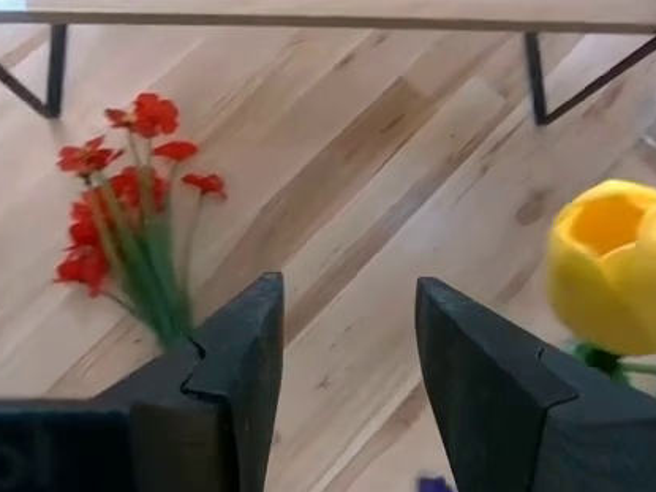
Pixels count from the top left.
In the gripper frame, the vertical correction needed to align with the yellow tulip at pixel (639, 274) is 1.3 cm up.
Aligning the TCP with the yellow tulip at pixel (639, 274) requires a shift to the right.
